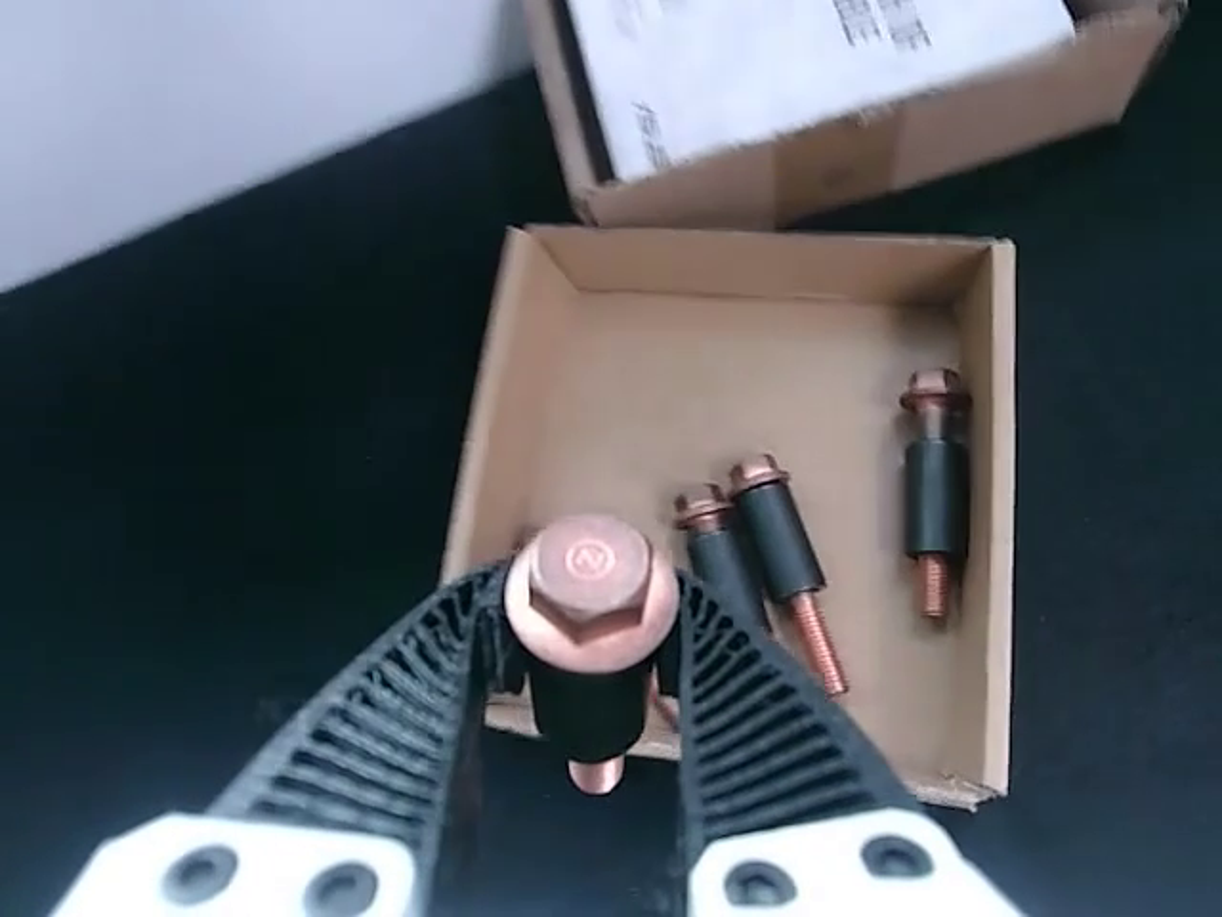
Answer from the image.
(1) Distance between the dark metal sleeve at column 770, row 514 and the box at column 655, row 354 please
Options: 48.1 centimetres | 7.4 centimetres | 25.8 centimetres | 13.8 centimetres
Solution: 7.4 centimetres
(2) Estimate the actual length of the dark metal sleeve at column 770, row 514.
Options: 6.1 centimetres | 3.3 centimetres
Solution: 3.3 centimetres
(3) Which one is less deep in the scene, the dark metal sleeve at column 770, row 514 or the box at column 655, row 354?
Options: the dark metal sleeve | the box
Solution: the dark metal sleeve
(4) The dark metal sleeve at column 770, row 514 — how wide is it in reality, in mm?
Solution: 15 millimetres
